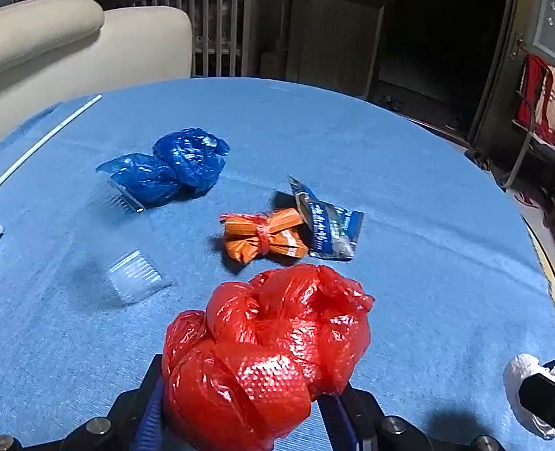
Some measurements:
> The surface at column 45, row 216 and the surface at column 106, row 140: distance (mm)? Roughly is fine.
174 mm
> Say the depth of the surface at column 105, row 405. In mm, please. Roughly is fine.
165 mm
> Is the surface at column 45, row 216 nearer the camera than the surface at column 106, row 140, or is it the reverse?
the surface at column 45, row 216
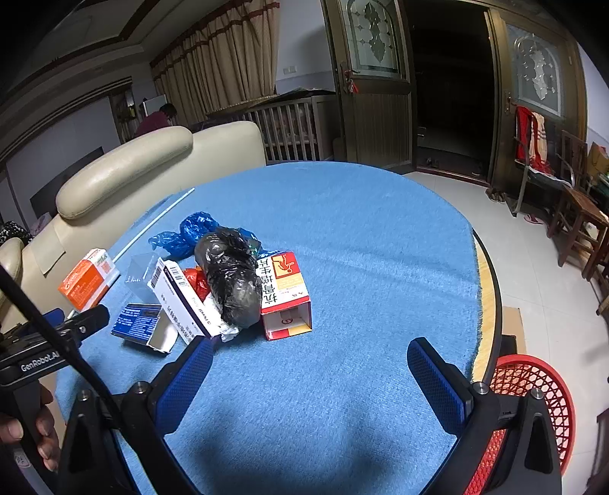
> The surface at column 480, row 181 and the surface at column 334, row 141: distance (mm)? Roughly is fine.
1691 mm
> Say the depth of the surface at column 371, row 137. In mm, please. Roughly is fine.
1785 mm
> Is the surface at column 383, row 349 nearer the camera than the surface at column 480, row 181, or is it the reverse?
the surface at column 383, row 349
